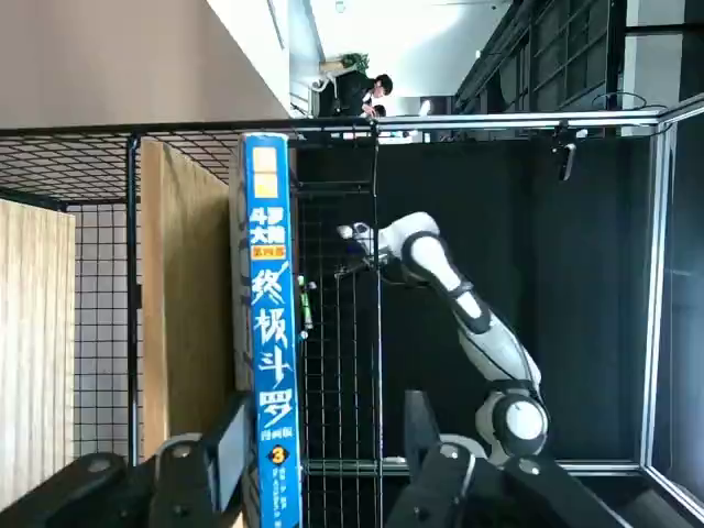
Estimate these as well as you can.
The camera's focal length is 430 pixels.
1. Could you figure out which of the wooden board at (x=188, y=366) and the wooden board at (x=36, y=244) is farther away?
The wooden board at (x=36, y=244).
